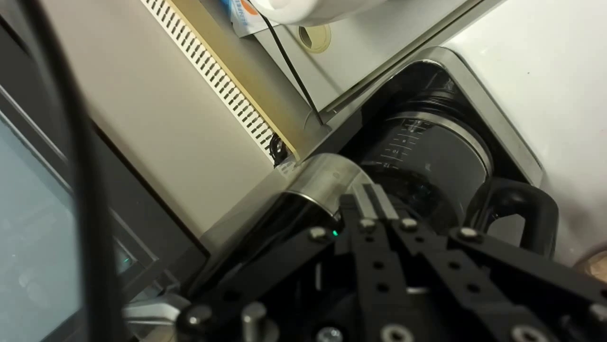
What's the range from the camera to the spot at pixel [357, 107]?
about 36.5 centimetres
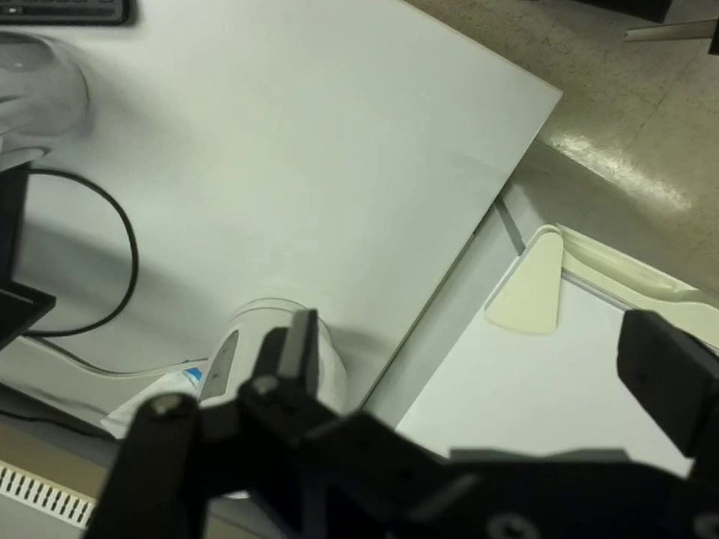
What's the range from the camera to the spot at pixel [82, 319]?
about 87.3 centimetres
